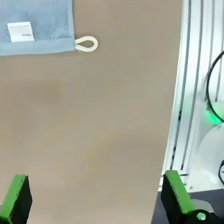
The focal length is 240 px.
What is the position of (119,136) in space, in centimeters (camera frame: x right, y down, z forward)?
(1.1, 3.7, 36.4)

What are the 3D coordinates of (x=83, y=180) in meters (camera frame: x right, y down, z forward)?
(-0.046, 0.112, 0.380)

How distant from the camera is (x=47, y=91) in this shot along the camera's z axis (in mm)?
329

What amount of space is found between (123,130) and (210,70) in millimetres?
270

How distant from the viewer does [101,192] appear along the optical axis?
39.1cm

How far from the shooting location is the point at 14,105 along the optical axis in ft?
1.077

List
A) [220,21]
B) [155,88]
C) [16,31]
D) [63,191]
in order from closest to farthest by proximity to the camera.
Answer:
[16,31] < [155,88] < [63,191] < [220,21]

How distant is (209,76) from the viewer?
49.7 cm

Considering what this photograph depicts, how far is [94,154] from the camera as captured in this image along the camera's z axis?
368 millimetres

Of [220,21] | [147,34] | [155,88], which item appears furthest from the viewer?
[220,21]

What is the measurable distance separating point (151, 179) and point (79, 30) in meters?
0.266

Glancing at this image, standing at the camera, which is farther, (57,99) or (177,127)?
(177,127)

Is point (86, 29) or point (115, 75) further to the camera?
point (115, 75)

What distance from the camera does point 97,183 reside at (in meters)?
0.385

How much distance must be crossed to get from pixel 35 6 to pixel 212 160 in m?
0.452

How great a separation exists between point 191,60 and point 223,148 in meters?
0.198

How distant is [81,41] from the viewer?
31.5 cm

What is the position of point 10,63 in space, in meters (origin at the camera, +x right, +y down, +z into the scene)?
(-0.141, -0.068, 0.310)

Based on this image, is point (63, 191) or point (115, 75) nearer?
point (115, 75)

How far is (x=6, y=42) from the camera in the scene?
11.80 inches

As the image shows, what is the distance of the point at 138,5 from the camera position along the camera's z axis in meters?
0.310

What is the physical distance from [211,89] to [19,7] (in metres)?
0.430

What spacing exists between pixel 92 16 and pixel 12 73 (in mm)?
137
